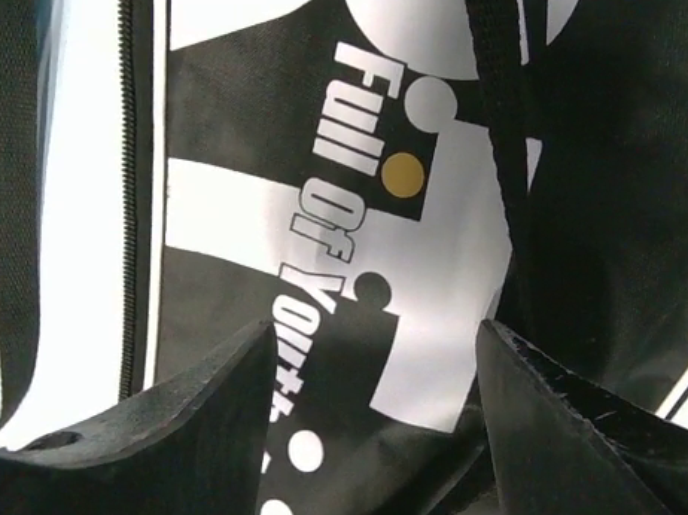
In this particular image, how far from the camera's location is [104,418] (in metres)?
0.089

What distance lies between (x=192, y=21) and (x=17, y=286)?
0.185 m

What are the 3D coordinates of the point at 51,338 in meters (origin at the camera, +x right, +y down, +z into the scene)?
(-0.138, 0.038, 0.282)

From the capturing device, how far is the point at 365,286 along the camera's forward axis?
161mm

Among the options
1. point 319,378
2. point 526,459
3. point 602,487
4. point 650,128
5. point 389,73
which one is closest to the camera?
point 602,487

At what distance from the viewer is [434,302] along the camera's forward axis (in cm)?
15.3

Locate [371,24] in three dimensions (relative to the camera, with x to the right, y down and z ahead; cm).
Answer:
(0.6, -5.6, 13.9)

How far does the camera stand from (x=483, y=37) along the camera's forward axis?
0.419 feet

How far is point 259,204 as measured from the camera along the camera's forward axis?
0.553ft

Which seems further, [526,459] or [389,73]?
[389,73]

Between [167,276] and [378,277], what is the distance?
0.233 ft

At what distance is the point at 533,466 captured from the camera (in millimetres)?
94

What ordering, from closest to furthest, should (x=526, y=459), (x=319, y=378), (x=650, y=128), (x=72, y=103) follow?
1. (x=526, y=459)
2. (x=650, y=128)
3. (x=319, y=378)
4. (x=72, y=103)

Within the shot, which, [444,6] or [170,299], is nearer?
[444,6]

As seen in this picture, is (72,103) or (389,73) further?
(72,103)

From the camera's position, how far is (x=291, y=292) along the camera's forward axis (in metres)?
0.172

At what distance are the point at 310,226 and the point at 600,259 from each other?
0.251ft

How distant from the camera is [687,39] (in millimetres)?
113

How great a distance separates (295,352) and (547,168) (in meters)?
0.089

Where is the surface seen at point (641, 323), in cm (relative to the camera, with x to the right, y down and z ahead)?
(7.0, 1.6, 13.4)

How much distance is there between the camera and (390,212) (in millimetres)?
152

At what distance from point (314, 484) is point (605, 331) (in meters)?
0.097

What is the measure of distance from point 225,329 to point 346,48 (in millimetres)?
91
